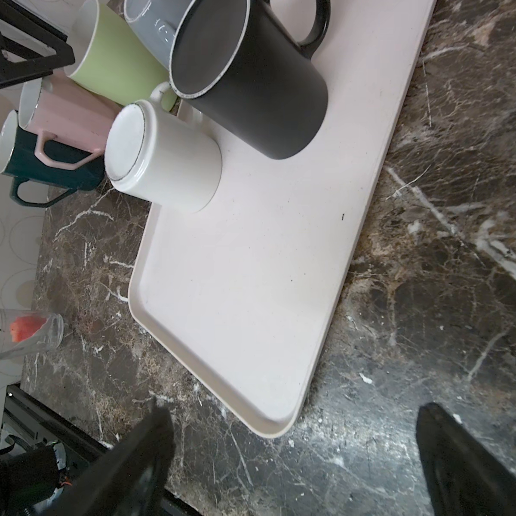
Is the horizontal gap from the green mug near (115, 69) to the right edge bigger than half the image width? yes
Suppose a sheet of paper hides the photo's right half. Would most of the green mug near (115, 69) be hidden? no
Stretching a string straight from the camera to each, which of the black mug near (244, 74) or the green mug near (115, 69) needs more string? the green mug
